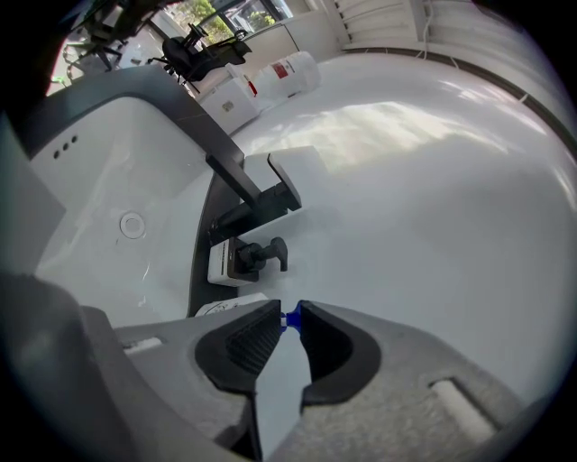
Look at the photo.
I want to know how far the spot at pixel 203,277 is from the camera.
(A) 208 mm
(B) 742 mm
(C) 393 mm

(A)

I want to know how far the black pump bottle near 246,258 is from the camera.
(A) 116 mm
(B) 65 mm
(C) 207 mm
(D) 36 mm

(C)

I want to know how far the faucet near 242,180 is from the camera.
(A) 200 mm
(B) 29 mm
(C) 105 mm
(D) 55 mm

(A)

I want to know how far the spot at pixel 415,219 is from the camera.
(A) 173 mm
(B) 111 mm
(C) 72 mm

(A)

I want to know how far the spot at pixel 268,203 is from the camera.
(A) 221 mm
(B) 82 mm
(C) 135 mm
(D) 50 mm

(A)

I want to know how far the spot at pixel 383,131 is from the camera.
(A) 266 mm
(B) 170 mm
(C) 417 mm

(A)

